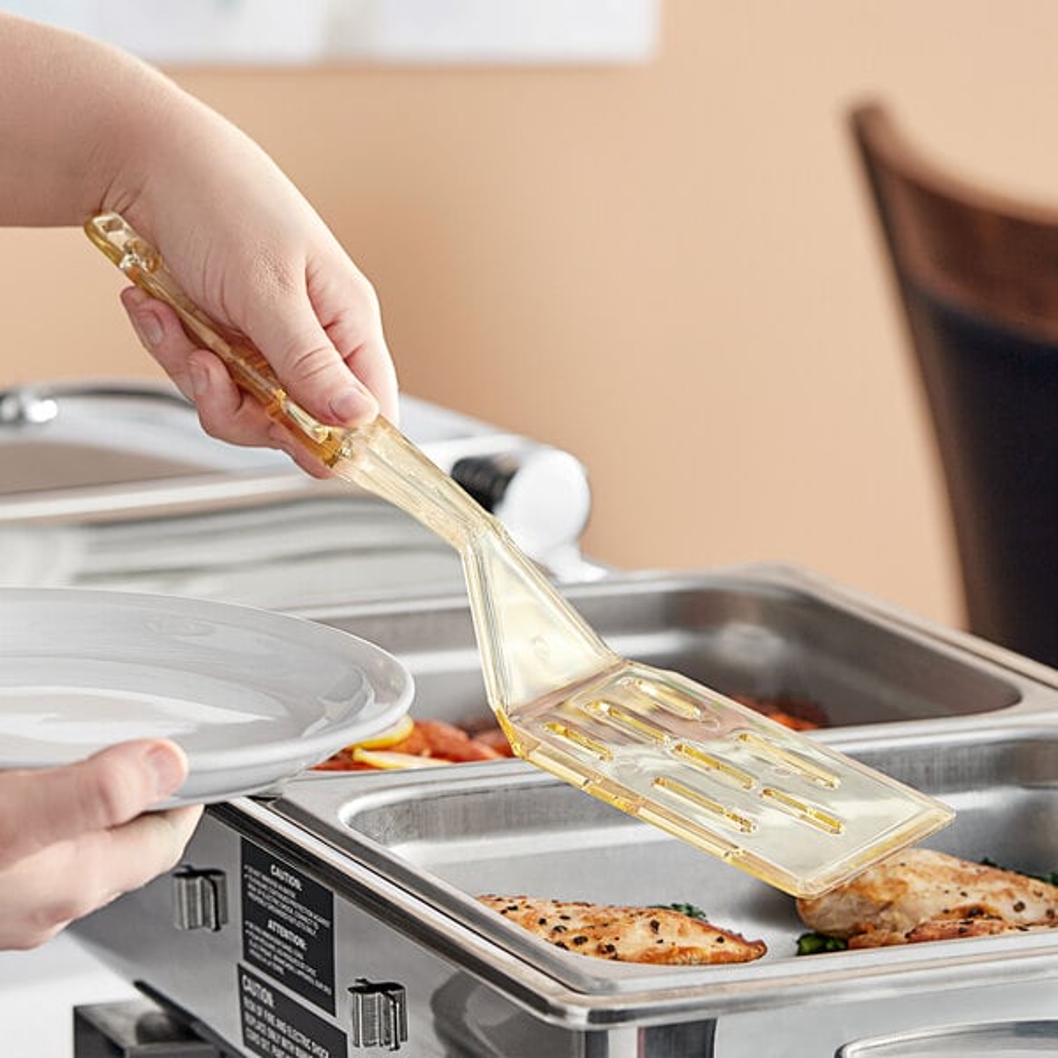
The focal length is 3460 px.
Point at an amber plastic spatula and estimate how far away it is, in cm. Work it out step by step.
Pixel: (586, 679)
Opposite edges: (92, 235), (847, 877)
Size in pixels = √((847 − 92)² + (877 − 235)²) = 991 px
Real size ≈ 29.9 cm
Depth = focal length × real size ÷ size in pixels = 3460 × 29.9 ÷ 991 = 104.4 cm
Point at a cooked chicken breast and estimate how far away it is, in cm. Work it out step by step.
Pixel: (626, 931)
Opposite edges: (482, 900), (760, 953)
Size in pixels = √((760 − 482)² + (953 − 900)²) = 283 px
Real size ≈ 8.4 cm
Depth = focal length × real size ÷ size in pixels = 3460 × 8.4 ÷ 283 = 102.7 cm
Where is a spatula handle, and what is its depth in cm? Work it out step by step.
Pixel: (325, 443)
Opposite edges: (85, 224), (469, 535)
Size in pixels = √((469 − 85)² + (535 − 224)²) = 494 px
Real size ≈ 15.1 cm
Depth = focal length × real size ÷ size in pixels = 3460 × 15.1 ÷ 494 = 105.8 cm
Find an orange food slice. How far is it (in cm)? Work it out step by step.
Pixel: (394, 759)
Opposite edges: (353, 755), (450, 762)
Size in pixels = √((450 − 353)² + (762 − 755)²) = 97 px
Real size ≈ 3.3 cm
Depth = focal length × real size ÷ size in pixels = 3460 × 3.3 ÷ 97 = 117.7 cm
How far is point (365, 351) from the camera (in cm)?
110.8
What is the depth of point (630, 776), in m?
1.01
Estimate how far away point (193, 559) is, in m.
1.44
